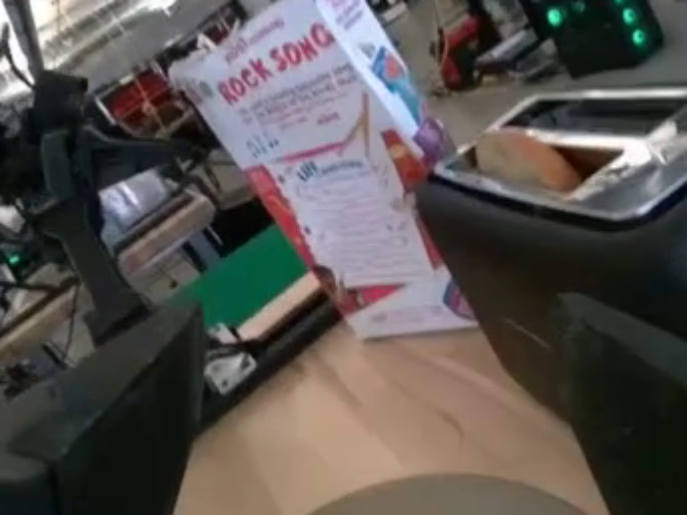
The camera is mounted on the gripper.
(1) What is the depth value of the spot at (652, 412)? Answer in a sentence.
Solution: Measured from the camera, the spot at (652, 412) is 3.2in away.
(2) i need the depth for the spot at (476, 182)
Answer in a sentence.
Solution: The depth of the spot at (476, 182) is 14.6in.
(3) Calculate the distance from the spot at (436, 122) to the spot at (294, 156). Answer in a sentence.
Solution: The straight-line distance between the spot at (436, 122) and the spot at (294, 156) is 4.9in.
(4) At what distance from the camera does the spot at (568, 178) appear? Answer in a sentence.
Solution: The depth of the spot at (568, 178) is 12.9in.
